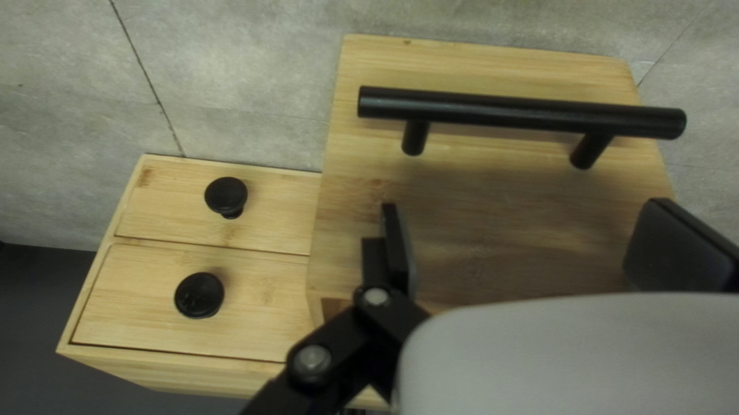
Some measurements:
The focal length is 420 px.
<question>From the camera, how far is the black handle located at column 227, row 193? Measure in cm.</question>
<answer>30.6 cm</answer>
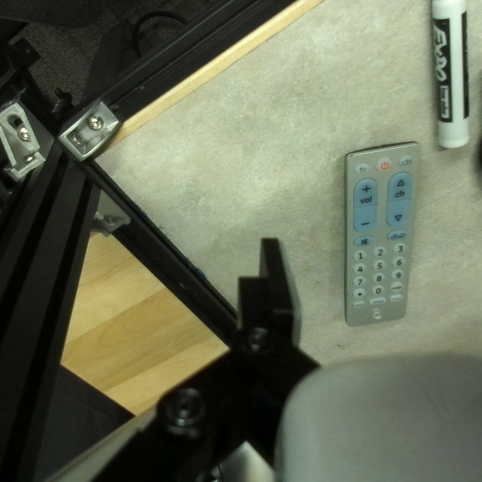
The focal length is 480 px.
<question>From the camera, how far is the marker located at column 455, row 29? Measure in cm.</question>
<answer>26.2 cm</answer>
